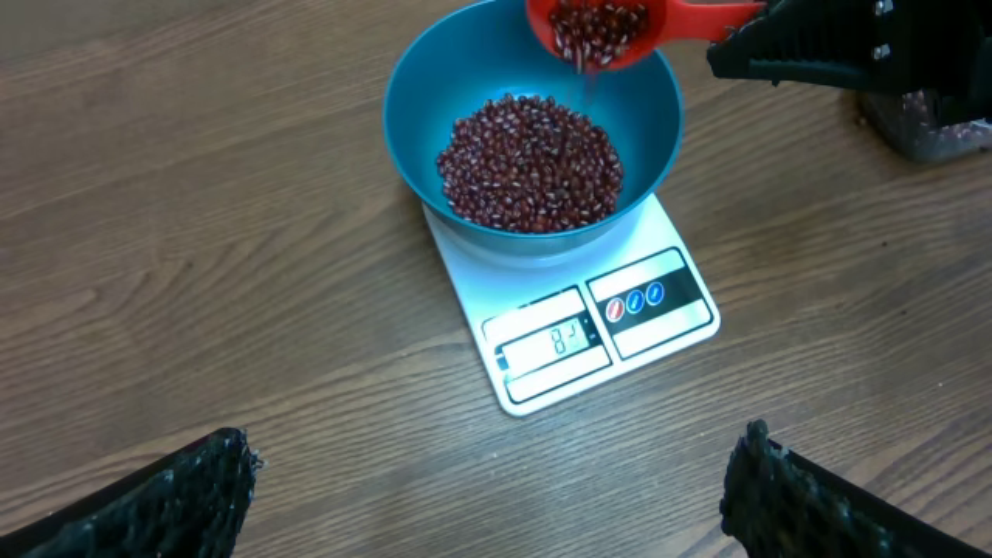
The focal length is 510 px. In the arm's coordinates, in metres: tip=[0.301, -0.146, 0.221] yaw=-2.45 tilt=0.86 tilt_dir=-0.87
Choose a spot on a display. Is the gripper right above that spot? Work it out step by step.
Display: at (551, 341)
Spot straight below the gripper: (501, 484)
Error right in the image ≈ 0.030 m
Error up in the image ≈ 0.084 m
Image right, in the arm's axes = (cos(yaw), sin(yaw)) = (cos(-2.45), sin(-2.45)) = (-0.770, -0.638)
Image up, in the arm's axes = (-sin(yaw), cos(yaw)) = (0.638, -0.770)
Move = error right · image right + error up · image up = 0.030 · (-0.770, -0.638) + 0.084 · (0.638, -0.770) = (0.030, -0.084) m
Target = tip + move = (0.301, -0.146) + (0.030, -0.084) = (0.331, -0.230) m
Length of the move = √(0.030² + (-0.084)²) = 0.089 m
Lined up (within 0.02 m)? 0.089 ≥ 0.02, so no
